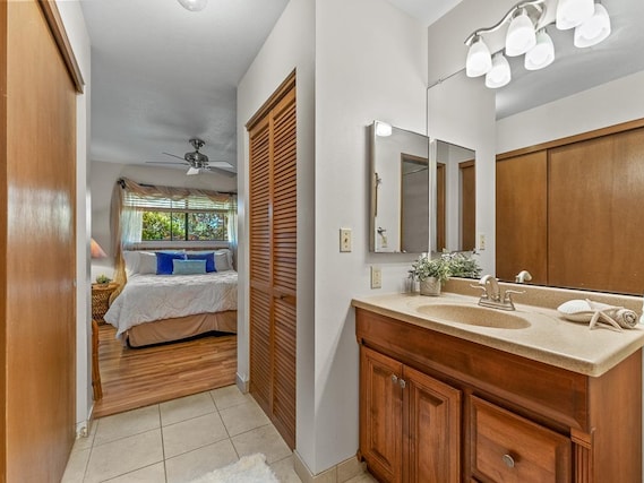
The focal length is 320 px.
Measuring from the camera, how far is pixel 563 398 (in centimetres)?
82

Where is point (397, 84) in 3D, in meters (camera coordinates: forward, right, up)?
(1.80, 0.44, 0.90)

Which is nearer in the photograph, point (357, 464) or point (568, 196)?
point (568, 196)

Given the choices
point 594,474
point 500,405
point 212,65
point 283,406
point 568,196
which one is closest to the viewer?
point 594,474

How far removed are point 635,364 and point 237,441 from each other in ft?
6.53

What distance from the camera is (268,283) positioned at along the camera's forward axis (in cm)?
214

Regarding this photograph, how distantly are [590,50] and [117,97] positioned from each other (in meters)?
3.55

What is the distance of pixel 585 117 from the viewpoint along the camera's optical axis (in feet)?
4.13

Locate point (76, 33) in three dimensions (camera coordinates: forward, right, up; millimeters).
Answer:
(1825, -1349, 1150)

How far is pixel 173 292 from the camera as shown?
3.84 meters

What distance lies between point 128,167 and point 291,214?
4.90 m

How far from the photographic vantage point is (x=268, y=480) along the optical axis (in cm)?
160

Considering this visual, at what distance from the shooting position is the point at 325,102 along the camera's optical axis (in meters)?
1.53

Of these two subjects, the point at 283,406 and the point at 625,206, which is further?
the point at 283,406

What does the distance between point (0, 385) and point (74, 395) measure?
1.25 meters

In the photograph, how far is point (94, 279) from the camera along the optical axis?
5233 mm

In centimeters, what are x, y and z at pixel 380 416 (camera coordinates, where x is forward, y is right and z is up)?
(147, 28, -82)

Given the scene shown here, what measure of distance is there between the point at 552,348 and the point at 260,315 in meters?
1.81

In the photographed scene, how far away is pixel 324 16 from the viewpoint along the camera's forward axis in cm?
152

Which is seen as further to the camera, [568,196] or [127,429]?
[127,429]

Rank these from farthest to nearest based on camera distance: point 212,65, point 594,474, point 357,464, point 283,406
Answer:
point 212,65 → point 283,406 → point 357,464 → point 594,474

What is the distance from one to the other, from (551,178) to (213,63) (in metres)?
2.36

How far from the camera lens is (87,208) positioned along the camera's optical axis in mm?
2167
